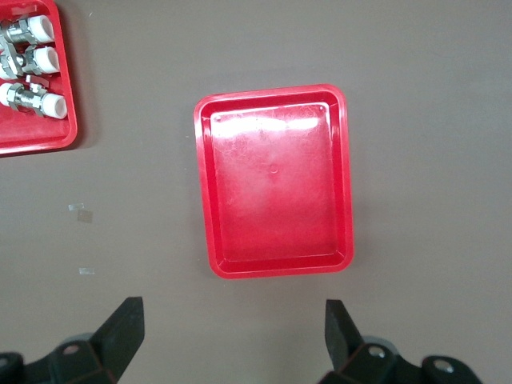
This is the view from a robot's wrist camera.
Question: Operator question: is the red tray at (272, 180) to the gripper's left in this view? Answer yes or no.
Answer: No

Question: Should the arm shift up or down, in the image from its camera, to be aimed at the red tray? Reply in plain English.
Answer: Up, in the image.

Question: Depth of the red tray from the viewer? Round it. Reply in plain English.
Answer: About 58 centimeters.

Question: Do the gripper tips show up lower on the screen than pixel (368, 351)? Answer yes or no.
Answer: No.

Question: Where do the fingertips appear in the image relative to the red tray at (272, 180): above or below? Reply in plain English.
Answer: The fingertips appear below the red tray at (272, 180) in the image.

